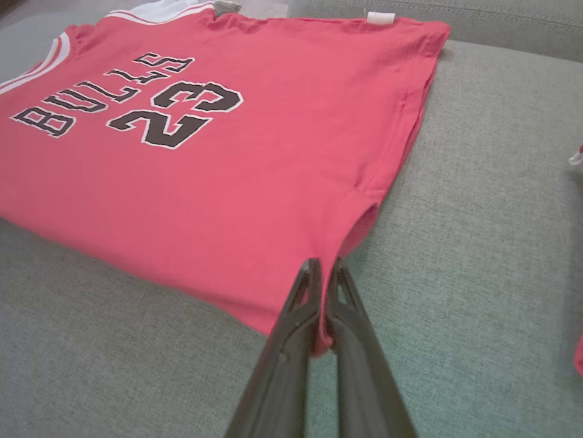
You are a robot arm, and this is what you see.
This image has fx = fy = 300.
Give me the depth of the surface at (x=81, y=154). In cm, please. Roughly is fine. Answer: around 23 centimetres
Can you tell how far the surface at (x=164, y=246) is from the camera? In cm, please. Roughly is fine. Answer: around 17 centimetres
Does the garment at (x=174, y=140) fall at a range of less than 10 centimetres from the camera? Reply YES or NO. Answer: NO
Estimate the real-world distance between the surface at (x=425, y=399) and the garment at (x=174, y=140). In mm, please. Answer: around 229 millimetres
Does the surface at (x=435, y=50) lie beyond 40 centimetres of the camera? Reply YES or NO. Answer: NO
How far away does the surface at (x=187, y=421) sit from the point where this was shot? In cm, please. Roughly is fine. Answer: around 15 centimetres
